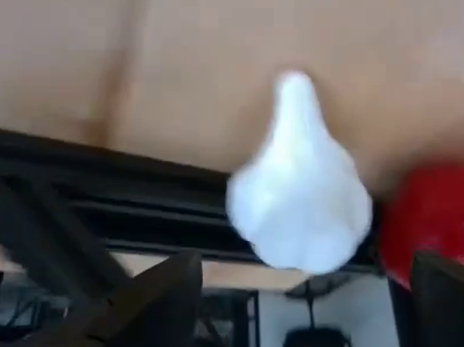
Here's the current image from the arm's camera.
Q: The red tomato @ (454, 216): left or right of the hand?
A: Right
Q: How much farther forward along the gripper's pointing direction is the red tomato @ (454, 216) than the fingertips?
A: 5.5 cm
